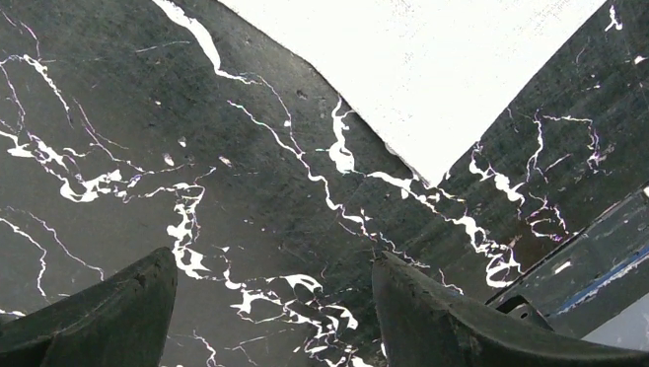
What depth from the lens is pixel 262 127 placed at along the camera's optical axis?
216 millimetres

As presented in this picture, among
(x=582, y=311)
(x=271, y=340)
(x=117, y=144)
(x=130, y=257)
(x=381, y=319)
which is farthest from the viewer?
(x=582, y=311)

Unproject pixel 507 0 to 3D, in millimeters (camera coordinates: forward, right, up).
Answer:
(216, 86, 87)

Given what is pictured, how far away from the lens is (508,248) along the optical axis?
31.4 cm

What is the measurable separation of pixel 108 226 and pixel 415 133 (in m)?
0.17

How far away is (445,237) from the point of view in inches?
11.45

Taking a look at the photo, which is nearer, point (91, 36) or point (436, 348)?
point (436, 348)

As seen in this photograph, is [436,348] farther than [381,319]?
No

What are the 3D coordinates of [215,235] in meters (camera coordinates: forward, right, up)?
(0.238, -0.063, -0.030)

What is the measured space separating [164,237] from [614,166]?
294mm

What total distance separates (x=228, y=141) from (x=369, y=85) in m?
0.08

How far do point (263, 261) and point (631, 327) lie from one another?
370mm

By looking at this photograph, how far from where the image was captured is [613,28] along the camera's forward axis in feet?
0.82

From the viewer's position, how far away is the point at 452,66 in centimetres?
22.7

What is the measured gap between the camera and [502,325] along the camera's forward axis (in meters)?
0.09

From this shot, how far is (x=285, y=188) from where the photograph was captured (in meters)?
0.24

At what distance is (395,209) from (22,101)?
0.672 ft

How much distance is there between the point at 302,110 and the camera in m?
0.22

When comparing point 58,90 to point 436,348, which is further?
point 58,90

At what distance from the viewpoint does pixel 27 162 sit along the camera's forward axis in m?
0.19

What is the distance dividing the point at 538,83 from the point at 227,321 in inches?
9.22

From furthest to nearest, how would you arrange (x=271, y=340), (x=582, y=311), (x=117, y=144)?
(x=582, y=311), (x=271, y=340), (x=117, y=144)

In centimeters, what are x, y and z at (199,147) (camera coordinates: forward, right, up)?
(21.0, -6.3, 1.8)
